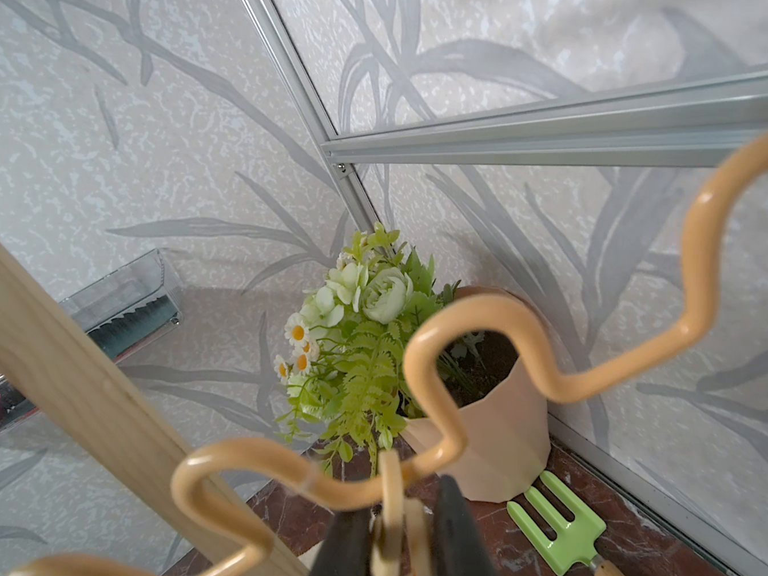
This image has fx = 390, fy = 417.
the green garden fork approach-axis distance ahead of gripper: 17.2 cm
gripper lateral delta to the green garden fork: 17.2 cm right
